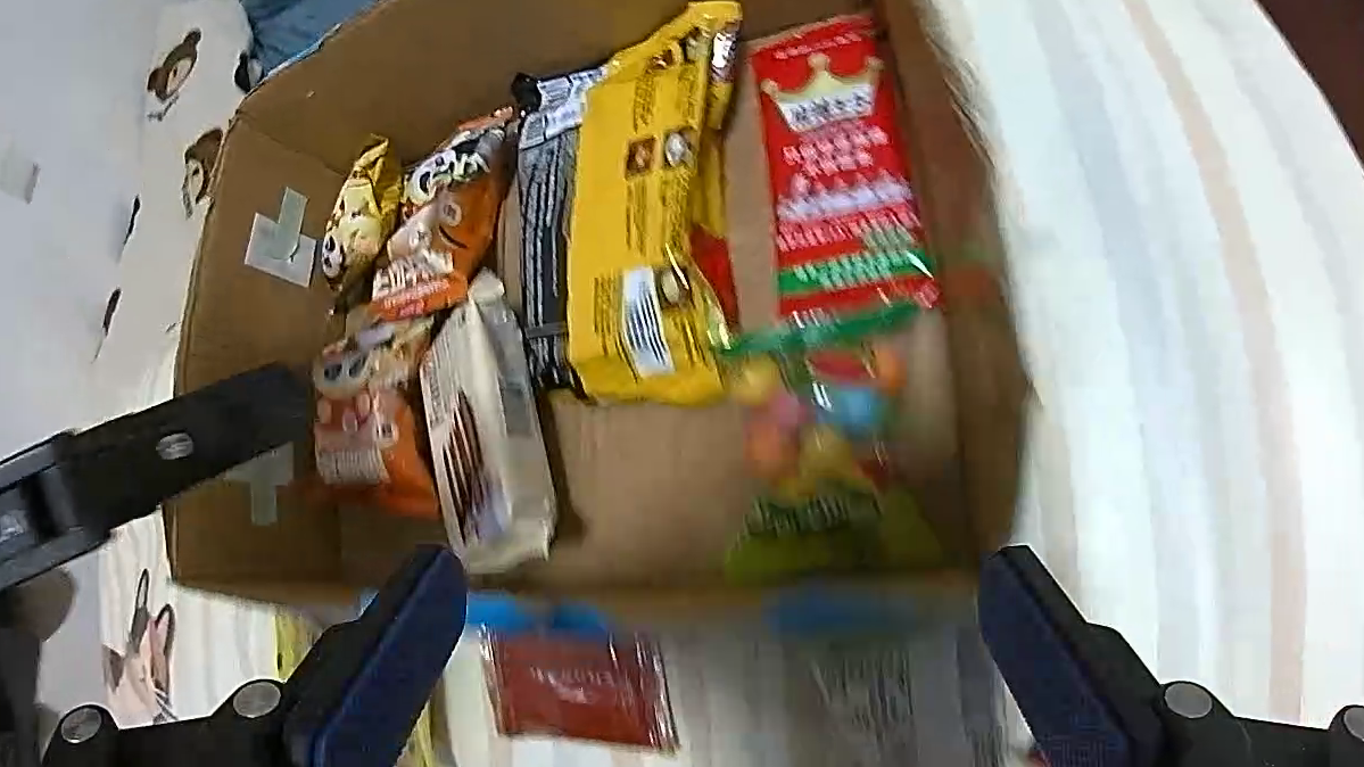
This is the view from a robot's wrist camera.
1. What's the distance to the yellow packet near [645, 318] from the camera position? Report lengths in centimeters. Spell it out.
Twenty-seven centimetres
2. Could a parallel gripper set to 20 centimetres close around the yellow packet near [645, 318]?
Yes
